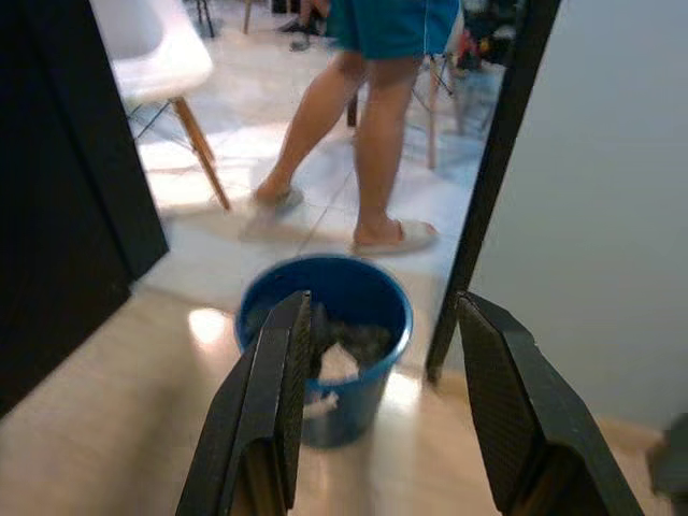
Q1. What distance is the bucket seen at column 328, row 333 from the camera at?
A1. about 82.6 cm

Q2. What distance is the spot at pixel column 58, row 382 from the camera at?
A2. about 88.4 cm

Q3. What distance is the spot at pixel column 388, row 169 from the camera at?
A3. about 109.1 cm

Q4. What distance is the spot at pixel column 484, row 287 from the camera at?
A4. about 69.0 cm

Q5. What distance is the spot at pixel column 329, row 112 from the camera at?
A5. about 114.3 cm

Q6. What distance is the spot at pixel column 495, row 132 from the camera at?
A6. about 55.9 cm

